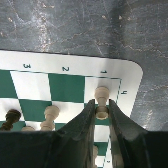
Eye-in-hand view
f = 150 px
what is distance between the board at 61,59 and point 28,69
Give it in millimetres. 35
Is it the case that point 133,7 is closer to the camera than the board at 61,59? yep
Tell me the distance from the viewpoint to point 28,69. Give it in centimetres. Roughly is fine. 16
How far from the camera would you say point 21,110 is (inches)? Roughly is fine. 7
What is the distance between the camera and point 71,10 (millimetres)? 122
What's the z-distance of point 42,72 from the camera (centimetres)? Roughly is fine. 16
